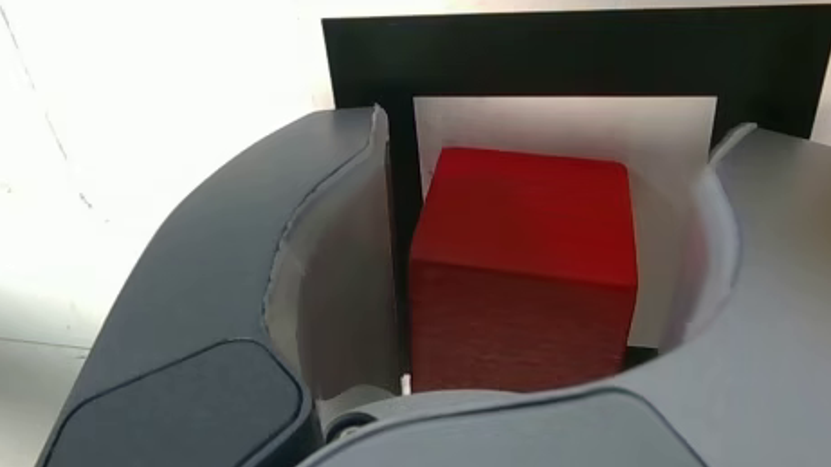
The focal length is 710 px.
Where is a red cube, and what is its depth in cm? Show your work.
Pixel: (521, 267)
Edge pixels: (410, 269), (635, 269)
Apparent size = 635 - 410 = 225 px
Physical size ≈ 4.0 cm
Distance from the camera = focal length × physical size / apparent size = 710 × 4.0 / 225 = 12.6 cm
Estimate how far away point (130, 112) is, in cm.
17.3
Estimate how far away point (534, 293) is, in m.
0.124
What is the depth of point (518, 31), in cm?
13.9
